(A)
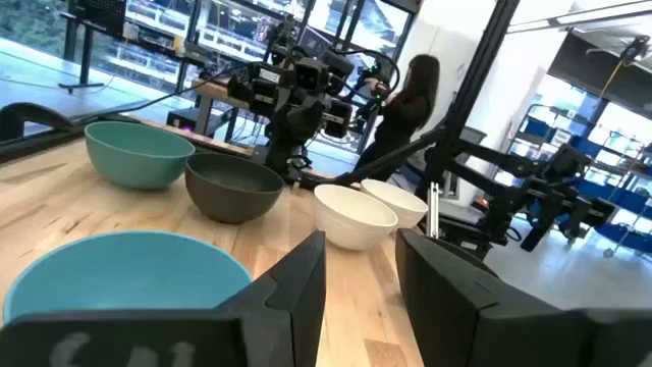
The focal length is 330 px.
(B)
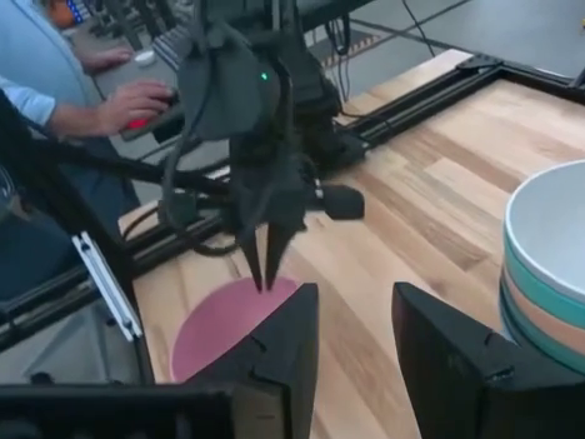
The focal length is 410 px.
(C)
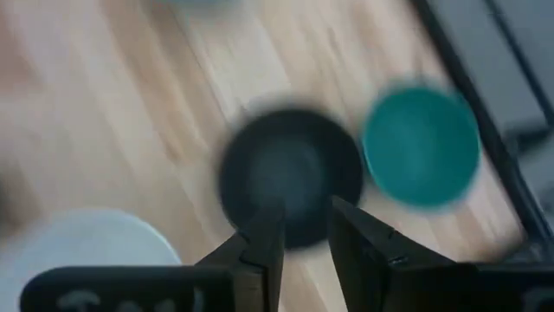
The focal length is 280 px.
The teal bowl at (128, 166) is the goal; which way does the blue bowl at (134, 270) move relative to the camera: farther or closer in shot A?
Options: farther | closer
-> farther
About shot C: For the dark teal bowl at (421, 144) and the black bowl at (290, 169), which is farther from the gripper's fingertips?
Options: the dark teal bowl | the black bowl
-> the dark teal bowl
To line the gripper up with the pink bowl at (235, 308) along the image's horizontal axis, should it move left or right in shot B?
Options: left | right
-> left
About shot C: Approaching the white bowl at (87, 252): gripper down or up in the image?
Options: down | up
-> down
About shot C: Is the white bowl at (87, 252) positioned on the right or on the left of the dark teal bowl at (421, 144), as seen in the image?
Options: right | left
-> left
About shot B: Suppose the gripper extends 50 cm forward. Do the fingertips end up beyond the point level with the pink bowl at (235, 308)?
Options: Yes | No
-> Yes
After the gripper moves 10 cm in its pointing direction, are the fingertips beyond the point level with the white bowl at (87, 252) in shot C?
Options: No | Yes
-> No
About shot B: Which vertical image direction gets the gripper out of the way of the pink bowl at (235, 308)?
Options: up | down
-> up
